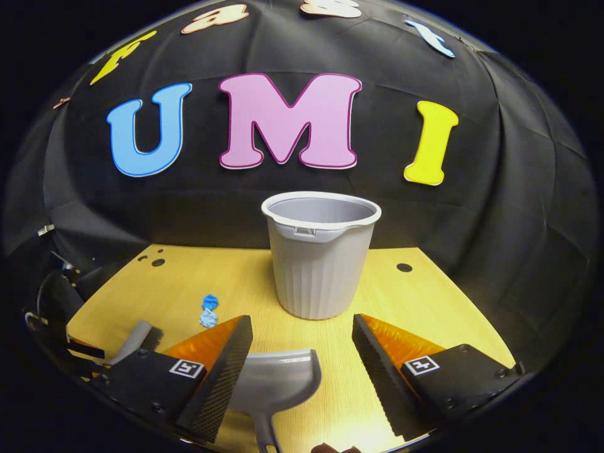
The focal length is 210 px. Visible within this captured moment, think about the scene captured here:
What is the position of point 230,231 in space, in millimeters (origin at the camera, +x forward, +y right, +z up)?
(645, -239, -17)

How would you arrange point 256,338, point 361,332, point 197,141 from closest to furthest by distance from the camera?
1. point 361,332
2. point 256,338
3. point 197,141

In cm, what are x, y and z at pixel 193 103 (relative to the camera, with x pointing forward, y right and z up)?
(41.2, -30.9, 40.7)

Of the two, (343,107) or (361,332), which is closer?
(361,332)

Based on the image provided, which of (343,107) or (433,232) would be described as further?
(433,232)

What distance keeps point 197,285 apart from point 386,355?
0.539 metres

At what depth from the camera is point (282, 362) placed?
0.278 m

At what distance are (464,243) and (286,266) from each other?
782 mm

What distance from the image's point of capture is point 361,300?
440 mm

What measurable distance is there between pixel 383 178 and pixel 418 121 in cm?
24.7

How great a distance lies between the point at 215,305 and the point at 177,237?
1.298 ft

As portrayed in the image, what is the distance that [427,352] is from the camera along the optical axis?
7.2 cm

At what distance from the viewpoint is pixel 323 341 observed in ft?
1.111

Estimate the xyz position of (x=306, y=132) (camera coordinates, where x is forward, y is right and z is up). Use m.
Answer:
(0.484, 0.014, 0.285)

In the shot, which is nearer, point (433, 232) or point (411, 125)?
point (411, 125)

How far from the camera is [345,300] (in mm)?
384

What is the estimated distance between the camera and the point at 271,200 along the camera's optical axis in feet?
1.352

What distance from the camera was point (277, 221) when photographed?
1.001ft

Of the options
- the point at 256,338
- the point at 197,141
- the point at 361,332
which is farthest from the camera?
the point at 197,141

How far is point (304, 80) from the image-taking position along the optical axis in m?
0.404

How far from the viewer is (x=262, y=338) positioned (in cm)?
34.0

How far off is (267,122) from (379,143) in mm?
314

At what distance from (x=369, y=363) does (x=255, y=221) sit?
0.581 m
